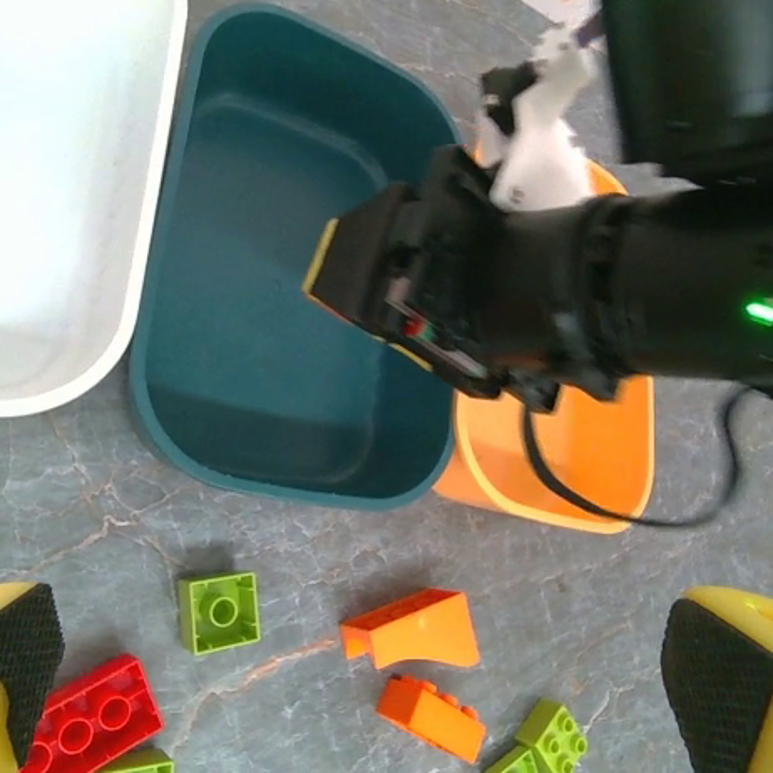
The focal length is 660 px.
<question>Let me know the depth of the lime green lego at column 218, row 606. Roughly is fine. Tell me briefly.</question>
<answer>It's 12 inches away.</answer>
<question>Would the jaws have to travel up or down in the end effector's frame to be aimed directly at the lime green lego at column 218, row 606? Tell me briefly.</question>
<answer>Shift down.</answer>
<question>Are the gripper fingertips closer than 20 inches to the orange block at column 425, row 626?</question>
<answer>Yes.</answer>
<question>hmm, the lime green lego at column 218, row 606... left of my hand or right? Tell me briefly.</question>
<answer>Left, judging by the image.</answer>
